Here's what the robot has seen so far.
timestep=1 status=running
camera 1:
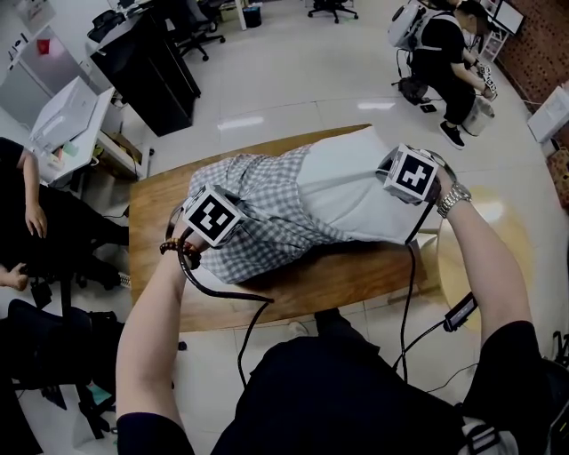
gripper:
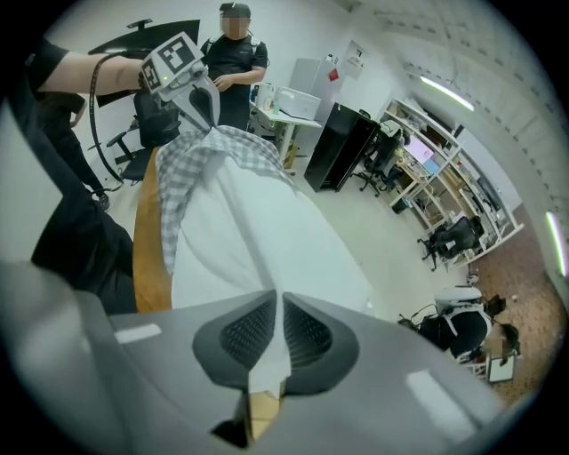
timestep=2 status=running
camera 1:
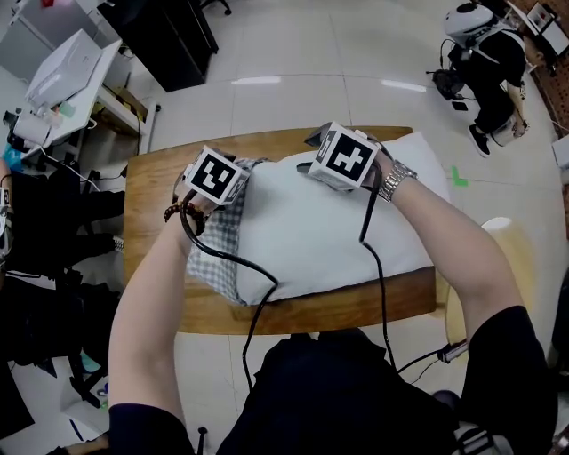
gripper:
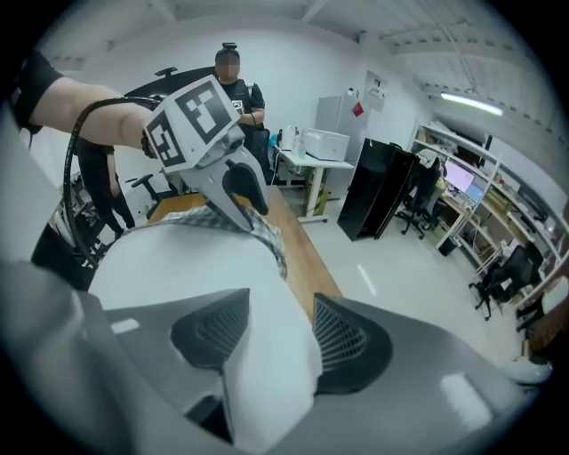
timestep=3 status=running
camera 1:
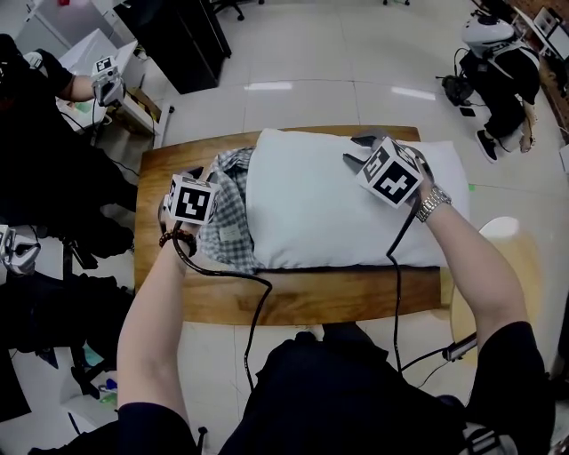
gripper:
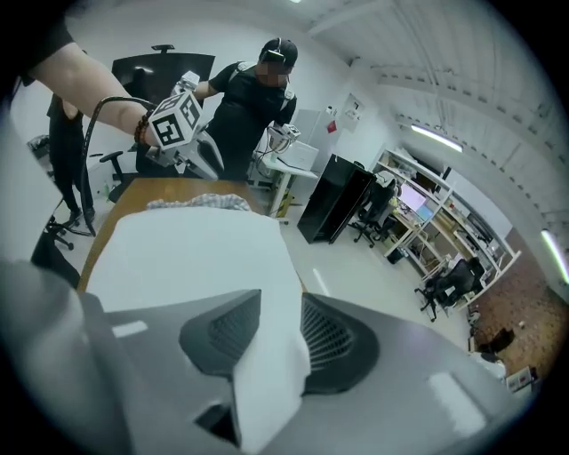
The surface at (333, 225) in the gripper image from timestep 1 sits 1.45 m from the camera.
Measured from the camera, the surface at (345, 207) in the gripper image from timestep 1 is 1.67 m away.
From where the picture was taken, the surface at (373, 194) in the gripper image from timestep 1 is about 2.05 m away.
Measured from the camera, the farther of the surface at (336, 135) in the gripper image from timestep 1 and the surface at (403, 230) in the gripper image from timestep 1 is the surface at (403, 230) in the gripper image from timestep 1.
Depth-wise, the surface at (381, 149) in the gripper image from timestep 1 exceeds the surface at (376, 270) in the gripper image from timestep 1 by 0.28 m.
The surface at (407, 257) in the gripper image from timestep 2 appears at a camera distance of 1.22 m.
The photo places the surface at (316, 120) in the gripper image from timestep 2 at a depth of 1.61 m.
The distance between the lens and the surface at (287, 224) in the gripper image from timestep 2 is 0.47 m.
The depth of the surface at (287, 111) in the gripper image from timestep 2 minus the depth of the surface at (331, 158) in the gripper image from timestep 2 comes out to 0.38 m.
